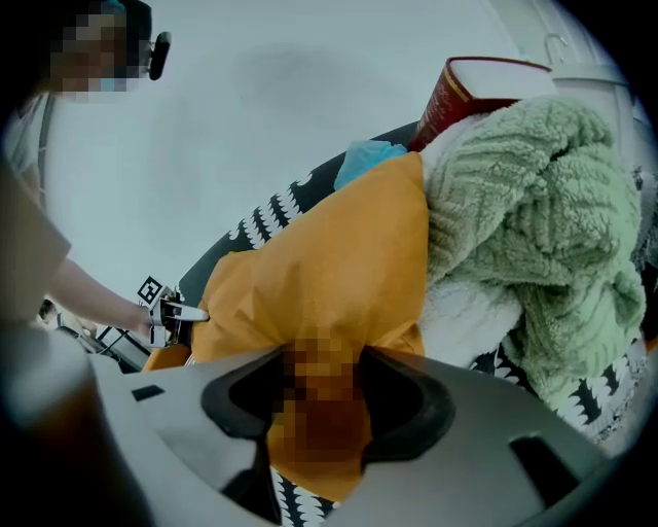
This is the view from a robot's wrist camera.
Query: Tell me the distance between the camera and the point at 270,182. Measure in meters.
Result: 0.429 m.
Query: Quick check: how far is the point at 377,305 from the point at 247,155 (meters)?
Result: 0.532 m.
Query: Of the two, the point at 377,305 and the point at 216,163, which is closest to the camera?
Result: The point at 377,305.
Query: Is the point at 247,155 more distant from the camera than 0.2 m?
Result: Yes.
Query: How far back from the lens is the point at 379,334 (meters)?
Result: 0.094 m.
